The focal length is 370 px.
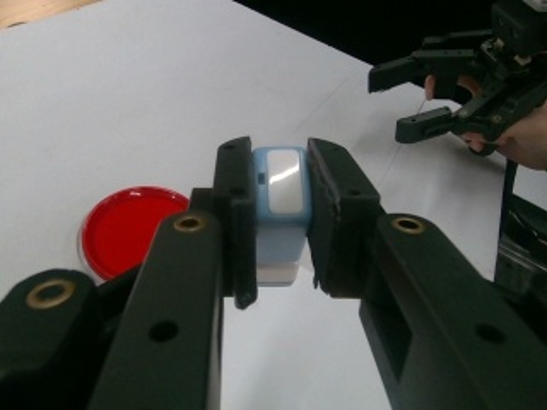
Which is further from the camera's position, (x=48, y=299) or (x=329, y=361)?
(x=329, y=361)

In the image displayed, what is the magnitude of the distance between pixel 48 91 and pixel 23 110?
32 mm

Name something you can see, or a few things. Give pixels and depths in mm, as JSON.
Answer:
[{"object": "red dish", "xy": [132, 228], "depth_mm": 225}, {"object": "small pale-blue block", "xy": [279, 205], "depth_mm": 103}]

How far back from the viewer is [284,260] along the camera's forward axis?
0.117 m

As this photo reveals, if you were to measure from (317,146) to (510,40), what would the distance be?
0.264 m

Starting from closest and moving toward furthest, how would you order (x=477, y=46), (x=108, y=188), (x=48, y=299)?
(x=48, y=299) < (x=108, y=188) < (x=477, y=46)

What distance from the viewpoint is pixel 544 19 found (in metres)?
0.266

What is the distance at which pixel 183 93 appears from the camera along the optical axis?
0.350 m

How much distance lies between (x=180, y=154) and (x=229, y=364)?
167 mm

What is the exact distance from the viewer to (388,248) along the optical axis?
0.074 metres

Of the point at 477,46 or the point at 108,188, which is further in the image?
the point at 477,46

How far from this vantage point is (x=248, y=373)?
0.200 meters

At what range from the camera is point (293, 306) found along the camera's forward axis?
232 mm

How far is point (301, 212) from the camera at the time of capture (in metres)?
0.103

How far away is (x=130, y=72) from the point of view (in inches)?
13.78

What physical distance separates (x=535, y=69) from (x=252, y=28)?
0.322 meters

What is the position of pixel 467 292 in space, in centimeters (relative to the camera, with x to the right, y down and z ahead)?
(3.1, 1.4, 6.2)

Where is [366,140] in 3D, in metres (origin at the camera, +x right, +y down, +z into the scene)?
(0.091, -0.063, 0.373)
